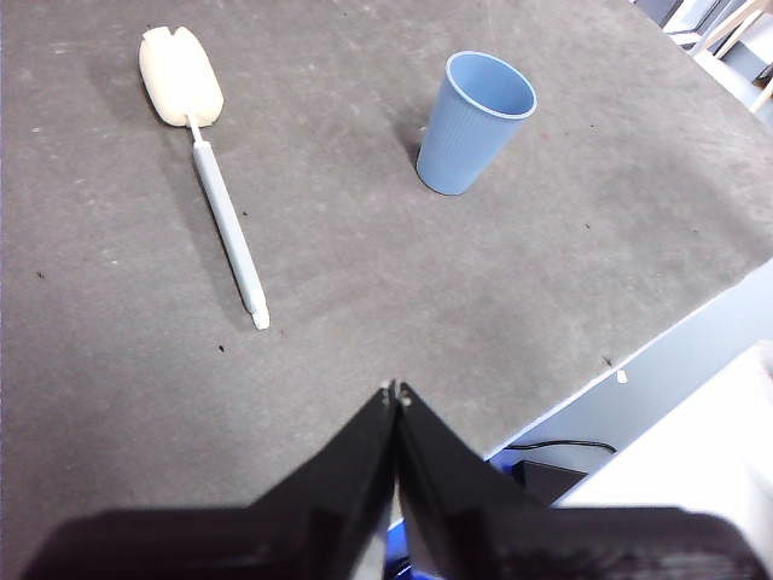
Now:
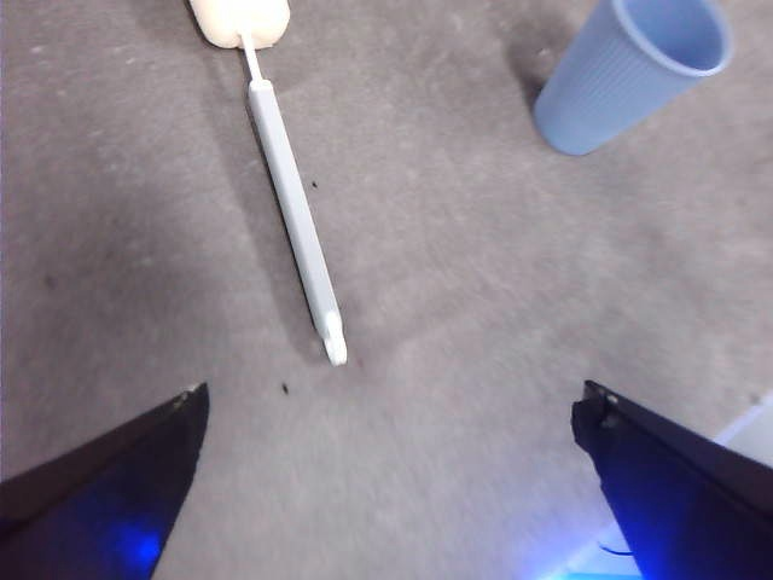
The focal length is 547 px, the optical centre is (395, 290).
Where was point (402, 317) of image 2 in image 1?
[315, 301]
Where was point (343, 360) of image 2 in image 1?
[267, 327]
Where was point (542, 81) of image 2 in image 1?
[420, 144]
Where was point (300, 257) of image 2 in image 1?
[232, 256]
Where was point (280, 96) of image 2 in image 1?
[218, 156]
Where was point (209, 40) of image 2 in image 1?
[164, 120]
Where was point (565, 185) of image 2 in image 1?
[443, 214]
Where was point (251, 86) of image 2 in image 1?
[195, 145]
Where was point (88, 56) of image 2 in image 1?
[75, 132]
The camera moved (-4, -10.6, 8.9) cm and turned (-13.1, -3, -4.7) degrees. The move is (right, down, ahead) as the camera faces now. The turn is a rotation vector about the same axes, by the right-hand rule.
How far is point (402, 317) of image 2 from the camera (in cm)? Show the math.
In image 1: (315, 301)
Lens distortion: small
Corrected for the turn = (315, 301) rotated by (13.1, 3, 4.7) degrees = (347, 169)
Disparity in y = 169 - 317 = -148 px
Pixels from centre = 169 - 290 = -121 px
Depth = (focal length · move down - pixels from centre · move ahead) / disparity = (547 · (-10.6) - (-121) · 8.9) / (-148) = (-5798.2 - (-1076.9)) / (-148) = -4721.3 / (-148) = 31.9 cm
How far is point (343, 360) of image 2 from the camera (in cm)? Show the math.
In image 1: (267, 327)
Lens distortion: small
Corrected for the turn = (267, 327) rotated by (13.1, 3, 4.7) degrees = (298, 192)
Disparity in y = 192 - 360 = -168 px
Pixels from centre = 192 - 290 = -98 px
Depth = (focal length · move down - pixels from centre · move ahead) / disparity = (547 · (-10.6) - (-98) · 8.9) / (-168) = (-5798.2 - (-872.2)) / (-168) = -4926 / (-168) = 29.3 cm
